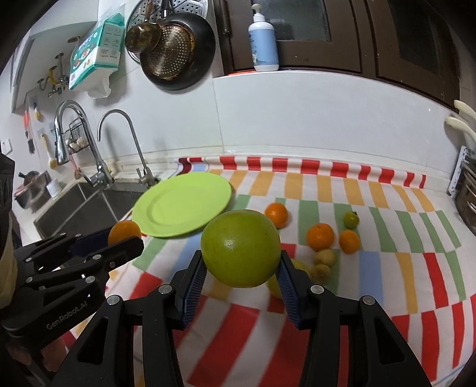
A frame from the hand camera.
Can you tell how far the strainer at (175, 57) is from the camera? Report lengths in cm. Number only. 30.4
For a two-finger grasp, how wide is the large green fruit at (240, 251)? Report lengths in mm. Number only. 45
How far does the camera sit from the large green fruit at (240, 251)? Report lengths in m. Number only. 0.091
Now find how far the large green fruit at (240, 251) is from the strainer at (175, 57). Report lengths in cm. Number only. 45.1
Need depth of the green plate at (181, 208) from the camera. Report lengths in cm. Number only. 36.5
